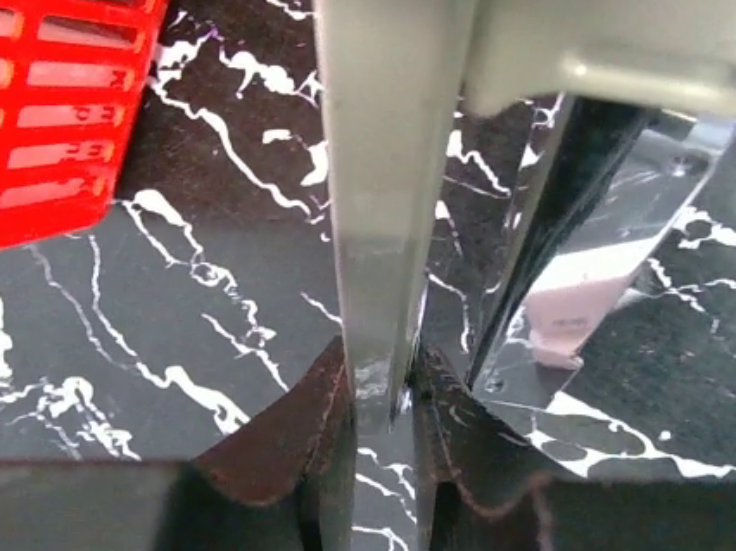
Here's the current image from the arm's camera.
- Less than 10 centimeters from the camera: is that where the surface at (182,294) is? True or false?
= false
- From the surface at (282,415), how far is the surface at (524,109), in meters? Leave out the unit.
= 0.138
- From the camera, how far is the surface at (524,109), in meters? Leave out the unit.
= 0.201
